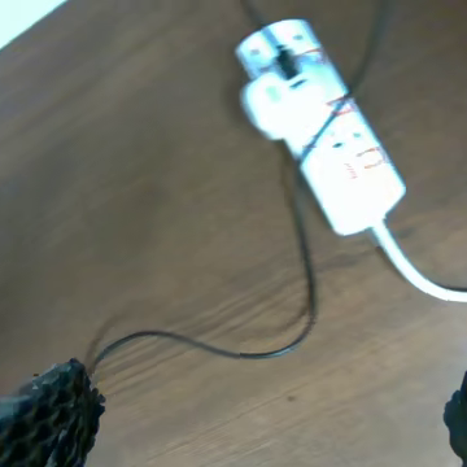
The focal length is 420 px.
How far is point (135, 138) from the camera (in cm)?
44.3
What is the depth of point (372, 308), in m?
0.37
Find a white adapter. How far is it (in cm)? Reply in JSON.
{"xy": [352, 175], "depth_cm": 35.9}
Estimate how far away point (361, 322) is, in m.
0.37
